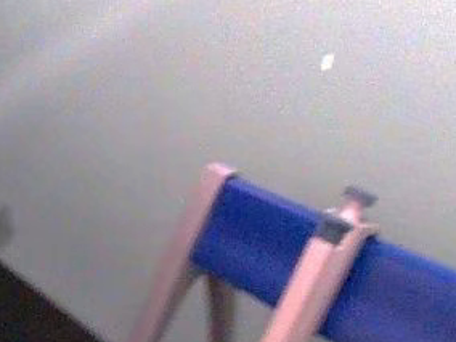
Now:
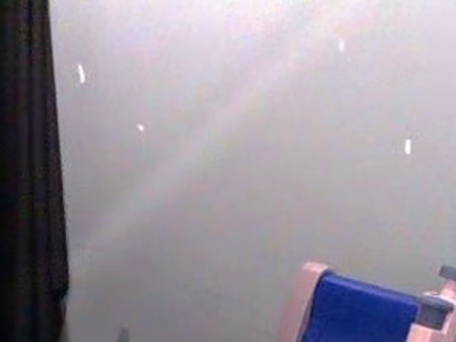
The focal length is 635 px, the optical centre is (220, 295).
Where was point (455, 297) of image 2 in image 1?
[354, 218]
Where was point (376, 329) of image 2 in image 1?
[274, 238]
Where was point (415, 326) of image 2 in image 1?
[313, 241]
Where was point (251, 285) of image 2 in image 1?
[148, 176]
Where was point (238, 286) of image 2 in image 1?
[134, 176]
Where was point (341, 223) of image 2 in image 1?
[248, 128]
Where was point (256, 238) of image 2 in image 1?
[159, 129]
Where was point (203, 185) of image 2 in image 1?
[108, 63]
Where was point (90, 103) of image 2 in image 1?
out of view
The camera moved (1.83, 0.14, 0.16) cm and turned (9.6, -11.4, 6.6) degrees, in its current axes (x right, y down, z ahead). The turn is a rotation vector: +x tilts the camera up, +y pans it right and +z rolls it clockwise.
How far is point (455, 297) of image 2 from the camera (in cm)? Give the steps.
Same point in image 1: (354, 218)
Lens distortion: small
Corrected for the turn = (354, 218) rotated by (-9.6, 11.4, -6.6) degrees = (488, 300)
Shift in x = 488 - 455 = 33 px
Pixels from centre = 488 - 220 = 268 px
Depth = (focal length · move right - pixels from centre · move ahead) / shift = (635 · 1.83 - 268 · 0.16) / 33 = (1162.05 - 42.88) / 33 = 1119.17 / 33 = 33.9 cm
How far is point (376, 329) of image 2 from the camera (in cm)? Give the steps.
Same point in image 1: (274, 238)
Lens distortion: small
Corrected for the turn = (274, 238) rotated by (-9.6, 11.4, -6.6) degrees = (404, 331)
Shift in x = 404 - 376 = 28 px
Pixels from centre = 404 - 220 = 184 px
Depth = (focal length · move right - pixels from centre · move ahead) / shift = (635 · 1.83 - 184 · 0.16) / 28 = (1162.05 - 29.44) / 28 = 1132.61 / 28 = 40.5 cm
